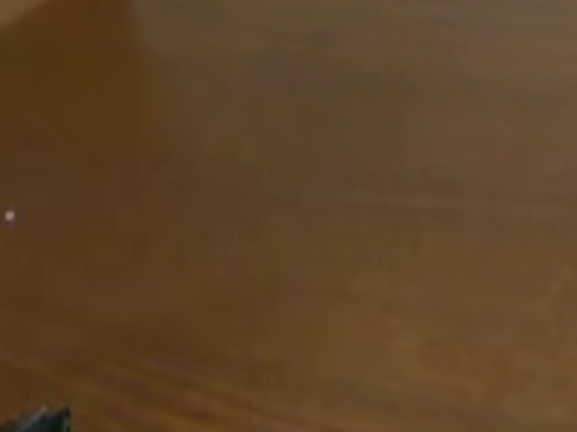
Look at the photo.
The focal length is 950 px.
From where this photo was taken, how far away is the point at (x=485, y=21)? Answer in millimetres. About 561 millimetres
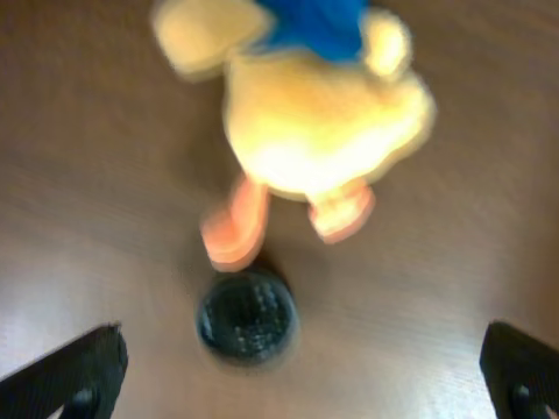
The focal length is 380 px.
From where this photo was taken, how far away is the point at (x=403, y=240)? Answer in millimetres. About 203 millimetres
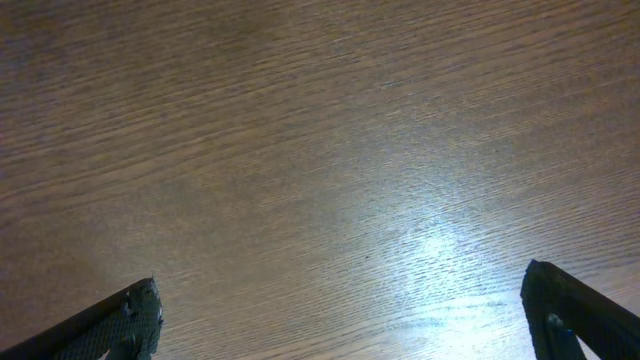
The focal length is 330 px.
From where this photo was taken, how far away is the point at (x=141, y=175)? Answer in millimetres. About 186 millimetres
